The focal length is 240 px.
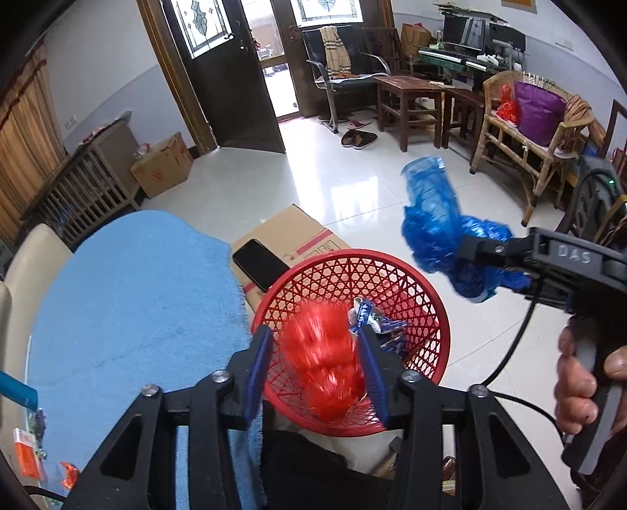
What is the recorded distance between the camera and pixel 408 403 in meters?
0.07

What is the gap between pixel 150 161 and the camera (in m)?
1.58

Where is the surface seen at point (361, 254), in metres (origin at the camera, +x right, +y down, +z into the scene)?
(0.069, -0.020, 0.336)

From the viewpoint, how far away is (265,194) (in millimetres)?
1451

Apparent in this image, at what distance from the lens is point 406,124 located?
1308mm

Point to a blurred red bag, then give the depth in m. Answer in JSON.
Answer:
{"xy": [325, 361], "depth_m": 0.106}

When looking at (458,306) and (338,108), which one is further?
(338,108)

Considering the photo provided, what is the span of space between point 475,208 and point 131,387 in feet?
4.88

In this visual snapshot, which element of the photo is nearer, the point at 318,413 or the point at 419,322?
the point at 318,413

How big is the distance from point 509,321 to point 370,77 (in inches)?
72.01

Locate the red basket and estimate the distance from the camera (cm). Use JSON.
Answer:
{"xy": [392, 271], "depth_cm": 32.5}

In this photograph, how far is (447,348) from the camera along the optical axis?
237mm

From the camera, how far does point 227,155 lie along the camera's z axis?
77.44 inches

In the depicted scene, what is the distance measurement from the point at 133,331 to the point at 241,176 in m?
1.61

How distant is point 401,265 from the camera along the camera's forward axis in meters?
0.31

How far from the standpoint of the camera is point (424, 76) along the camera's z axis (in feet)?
4.88

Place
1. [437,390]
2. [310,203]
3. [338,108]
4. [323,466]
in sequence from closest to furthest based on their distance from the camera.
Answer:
[437,390], [323,466], [310,203], [338,108]

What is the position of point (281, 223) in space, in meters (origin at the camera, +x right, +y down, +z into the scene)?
(-0.079, -0.111, 0.587)

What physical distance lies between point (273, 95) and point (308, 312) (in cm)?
279.0
